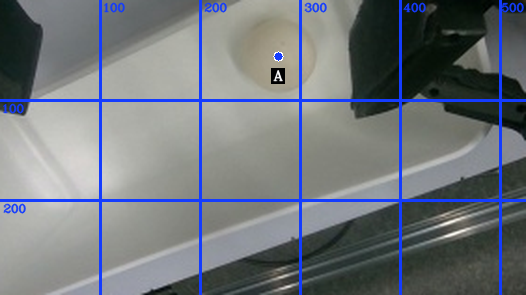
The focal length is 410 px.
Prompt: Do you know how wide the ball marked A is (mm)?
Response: It's about 46 millimetres across.

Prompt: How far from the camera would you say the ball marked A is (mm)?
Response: That's 247 millimetres.

